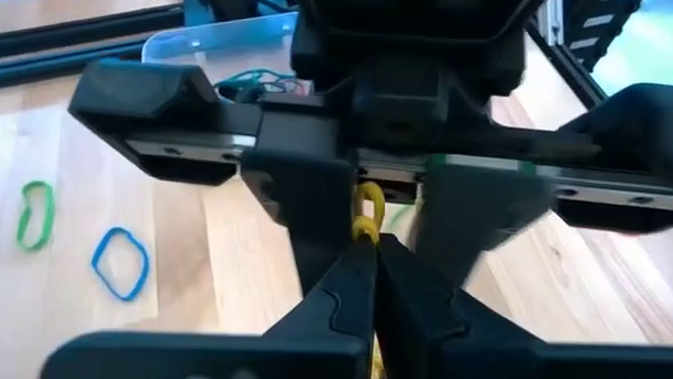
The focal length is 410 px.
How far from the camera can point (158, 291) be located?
348 mm

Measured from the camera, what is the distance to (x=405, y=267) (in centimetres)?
8.6

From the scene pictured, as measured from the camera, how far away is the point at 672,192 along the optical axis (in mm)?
113

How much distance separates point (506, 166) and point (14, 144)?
0.50m

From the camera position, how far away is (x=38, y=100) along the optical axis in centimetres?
45.9

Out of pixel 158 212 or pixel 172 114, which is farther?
pixel 158 212

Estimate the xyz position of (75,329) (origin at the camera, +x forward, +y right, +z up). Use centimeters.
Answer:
(33.0, -21.3, -11.4)

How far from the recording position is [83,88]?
0.11 metres

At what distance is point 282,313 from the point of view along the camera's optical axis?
0.34 m

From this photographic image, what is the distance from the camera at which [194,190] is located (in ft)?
1.31

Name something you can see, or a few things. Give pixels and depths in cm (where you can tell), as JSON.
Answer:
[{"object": "yellow rubber band", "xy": [365, 220]}, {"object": "bin", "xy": [210, 45], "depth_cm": 48.2}]

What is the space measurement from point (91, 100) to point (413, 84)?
86 mm

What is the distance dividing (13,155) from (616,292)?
59.0cm

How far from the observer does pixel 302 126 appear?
11.3 cm

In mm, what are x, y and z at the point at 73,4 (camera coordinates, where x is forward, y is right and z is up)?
(533, -351, 246)

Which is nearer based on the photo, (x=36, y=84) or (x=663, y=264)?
(x=663, y=264)

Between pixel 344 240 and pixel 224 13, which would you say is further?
pixel 224 13

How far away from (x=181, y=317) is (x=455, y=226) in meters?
0.29
